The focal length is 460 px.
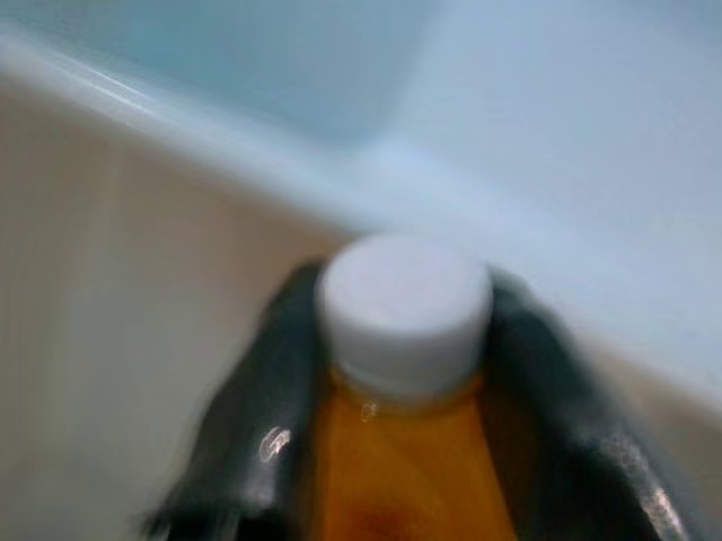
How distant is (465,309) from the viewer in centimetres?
6.9

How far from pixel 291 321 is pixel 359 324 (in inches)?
0.40

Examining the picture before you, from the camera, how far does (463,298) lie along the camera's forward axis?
6.9 centimetres

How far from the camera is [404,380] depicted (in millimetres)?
69

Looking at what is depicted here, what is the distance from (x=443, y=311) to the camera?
0.225 ft

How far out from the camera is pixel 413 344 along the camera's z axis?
2.65 inches

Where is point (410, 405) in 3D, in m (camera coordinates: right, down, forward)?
(0.008, 0.022, 0.072)

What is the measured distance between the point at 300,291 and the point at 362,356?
0.015 metres

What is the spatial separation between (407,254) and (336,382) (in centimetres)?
2.4

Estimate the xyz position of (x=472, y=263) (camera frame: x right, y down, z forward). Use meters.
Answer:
(0.018, 0.000, 0.074)

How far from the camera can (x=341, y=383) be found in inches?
2.87

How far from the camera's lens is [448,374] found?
7.0cm

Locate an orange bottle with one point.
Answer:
(394, 472)

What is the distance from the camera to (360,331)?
2.69 inches
